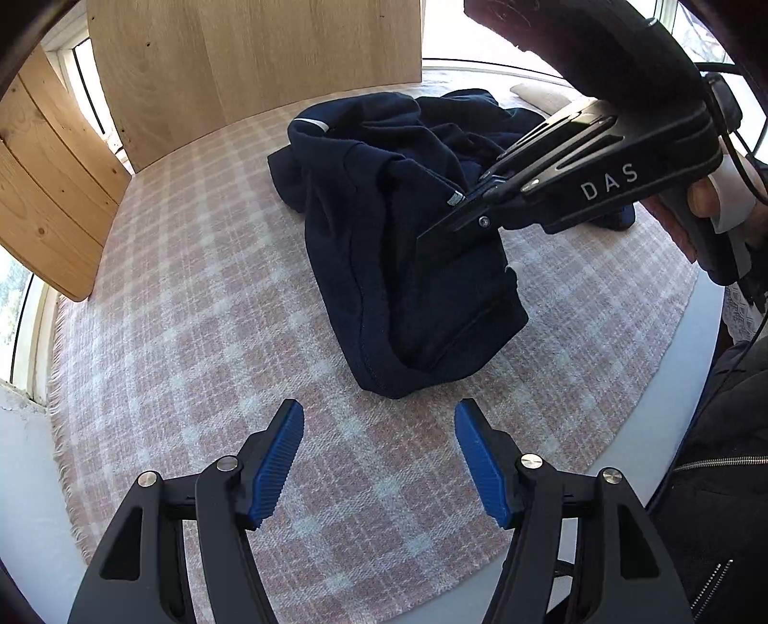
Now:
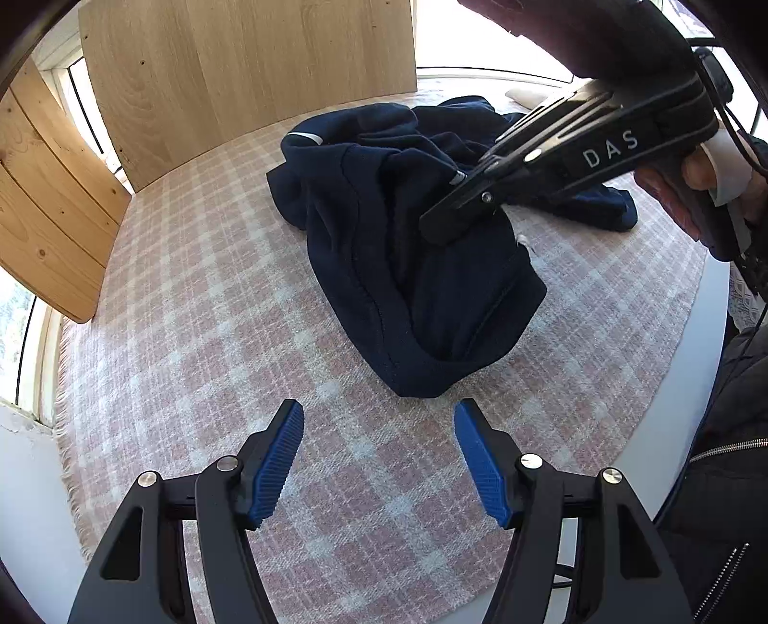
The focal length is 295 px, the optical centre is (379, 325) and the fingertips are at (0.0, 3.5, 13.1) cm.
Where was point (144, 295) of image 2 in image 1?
[141, 274]
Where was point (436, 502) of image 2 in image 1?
[423, 485]
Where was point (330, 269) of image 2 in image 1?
[325, 253]
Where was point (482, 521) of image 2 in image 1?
[468, 506]
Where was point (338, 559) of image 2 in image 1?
[325, 540]
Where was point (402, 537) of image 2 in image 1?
[388, 519]
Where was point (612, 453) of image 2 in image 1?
[599, 446]
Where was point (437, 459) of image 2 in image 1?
[425, 442]
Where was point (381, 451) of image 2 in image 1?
[370, 432]
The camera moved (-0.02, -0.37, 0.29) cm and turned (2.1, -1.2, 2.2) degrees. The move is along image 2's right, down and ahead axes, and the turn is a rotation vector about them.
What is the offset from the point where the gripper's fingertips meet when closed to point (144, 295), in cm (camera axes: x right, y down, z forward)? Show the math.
In image 1: (141, 274)
Lens distortion: too large to triangulate
Depth by eye ≈ 20.5 cm
Right of the camera ≈ -21.5 cm
Down from the camera ≈ -2.7 cm
Offset = (right, down, depth) - fingertips = (-21.5, -2.7, 20.5) - (0.0, 3.5, 13.1) = (-21.5, -6.2, 7.4) cm
Between the fingers? no
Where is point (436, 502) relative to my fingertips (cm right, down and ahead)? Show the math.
In image 1: (423, 485)
Lens distortion: too large to triangulate
Depth by eye ≈ 13.2 cm
Right of the camera ≈ 2.9 cm
Down from the camera ≈ 9.2 cm
Offset = (right, down, depth) - fingertips = (2.9, 9.2, 13.2) - (0.0, 3.5, 13.1) = (2.9, 5.7, 0.1) cm
Between the fingers? no
